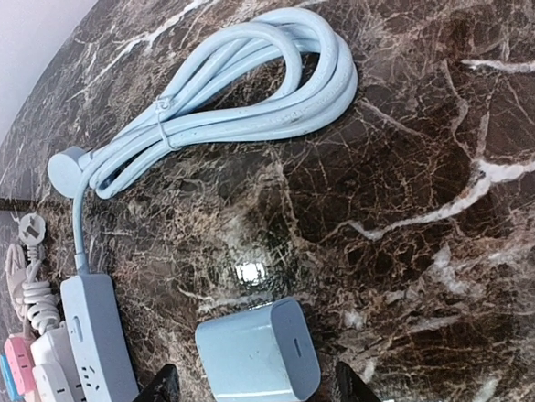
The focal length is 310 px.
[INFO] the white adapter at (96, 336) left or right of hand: left
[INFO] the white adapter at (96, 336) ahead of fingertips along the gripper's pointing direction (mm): 67
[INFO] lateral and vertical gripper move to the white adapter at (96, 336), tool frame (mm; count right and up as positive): (-105, -59)
